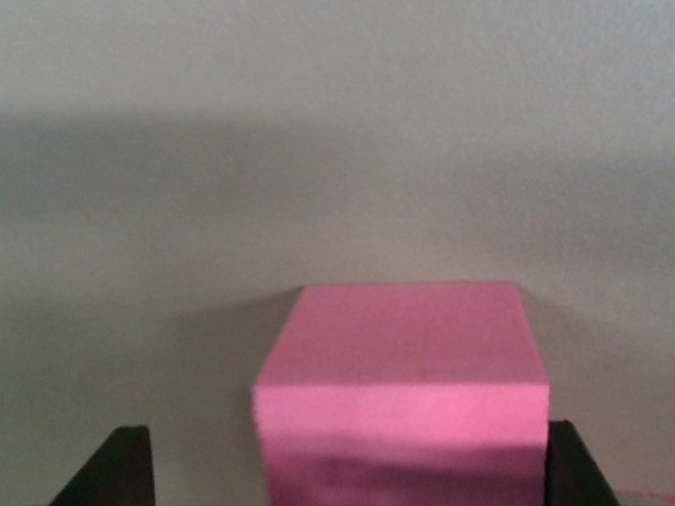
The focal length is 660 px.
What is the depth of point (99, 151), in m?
0.19
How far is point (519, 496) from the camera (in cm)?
13.5
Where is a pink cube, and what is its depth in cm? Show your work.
Position in the image: (404, 393)
Endpoints: (260, 439), (545, 439)
Size in the image = 545 - 260 = 285 px
Physical size ≈ 5.8 cm
Depth = focal length × physical size / size in the image = 660 × 5.8 / 285 = 13.4 cm
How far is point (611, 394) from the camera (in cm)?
19.3
